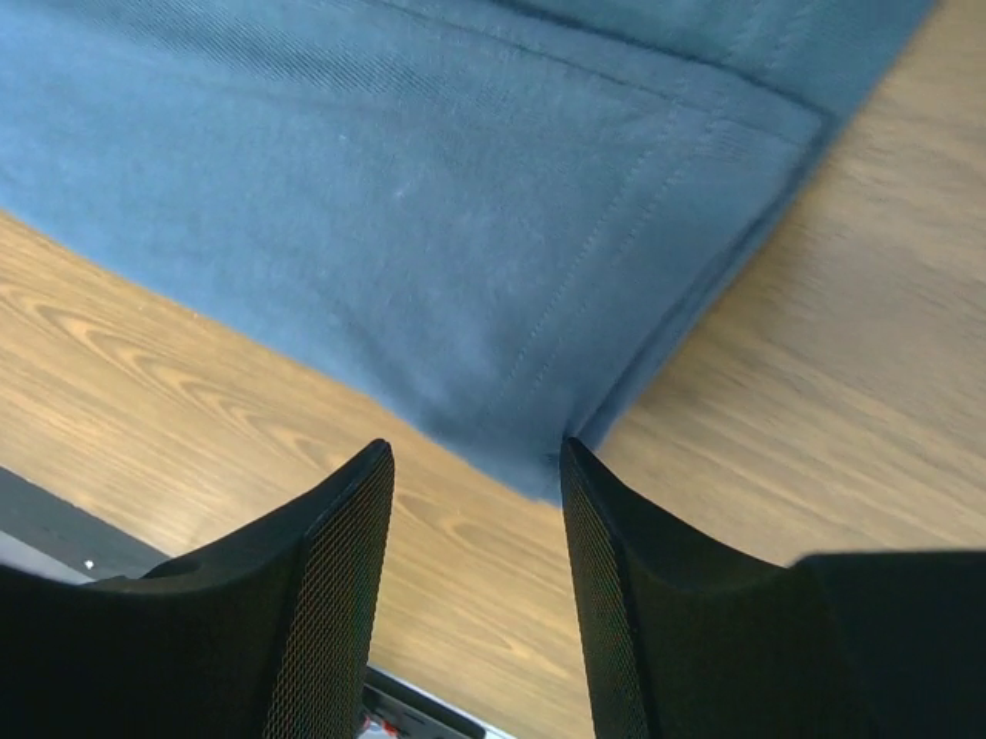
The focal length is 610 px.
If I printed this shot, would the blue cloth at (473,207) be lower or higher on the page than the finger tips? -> Higher.
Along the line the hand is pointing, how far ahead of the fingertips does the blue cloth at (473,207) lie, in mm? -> About 29 millimeters.
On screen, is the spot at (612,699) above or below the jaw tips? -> Below.
